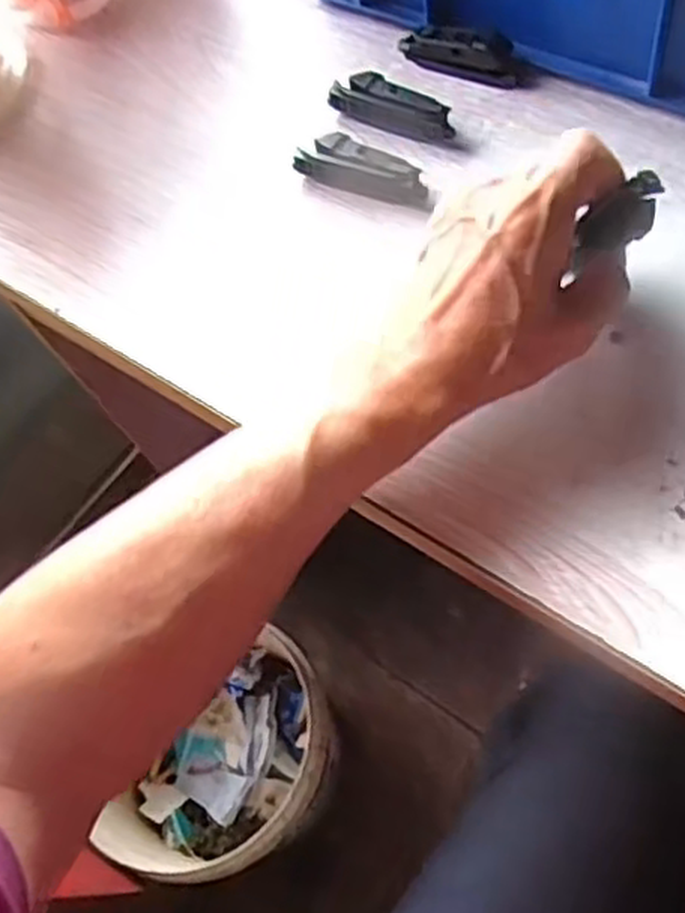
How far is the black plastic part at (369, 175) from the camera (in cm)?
46.5
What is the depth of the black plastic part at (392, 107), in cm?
48.4
